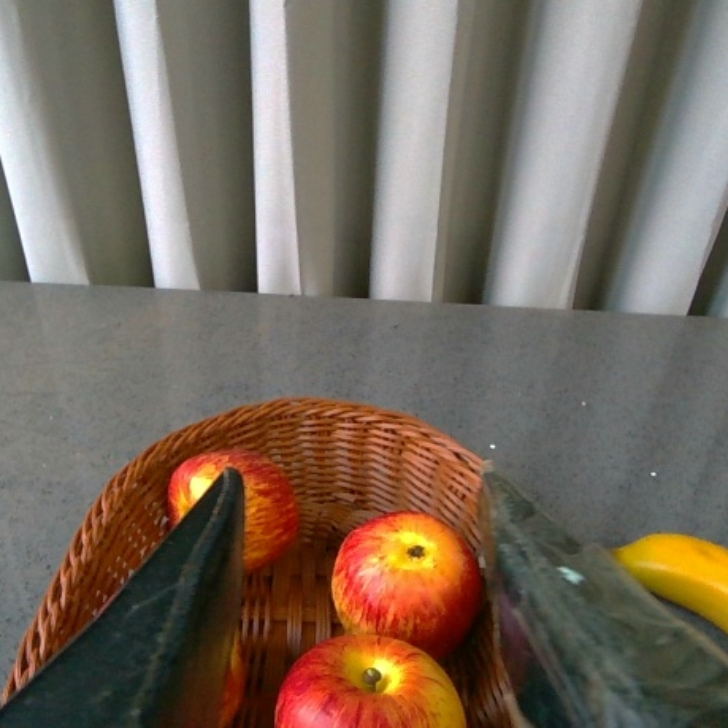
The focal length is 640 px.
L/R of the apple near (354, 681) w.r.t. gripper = right
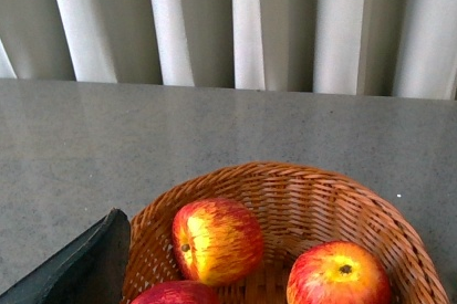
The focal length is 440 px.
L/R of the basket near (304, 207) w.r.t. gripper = right
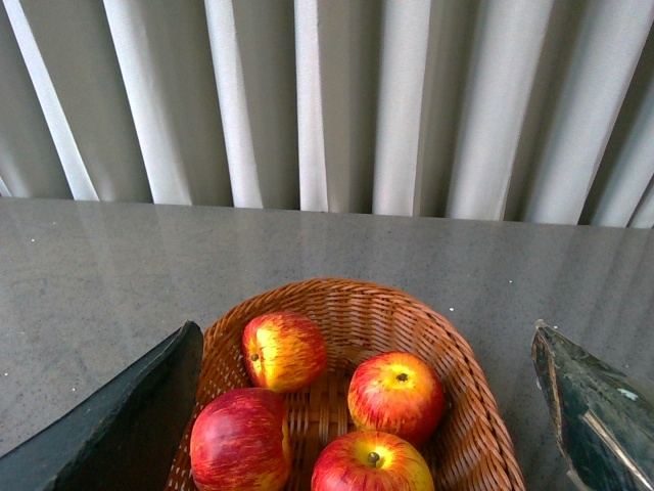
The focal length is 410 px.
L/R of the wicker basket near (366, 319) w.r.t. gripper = right
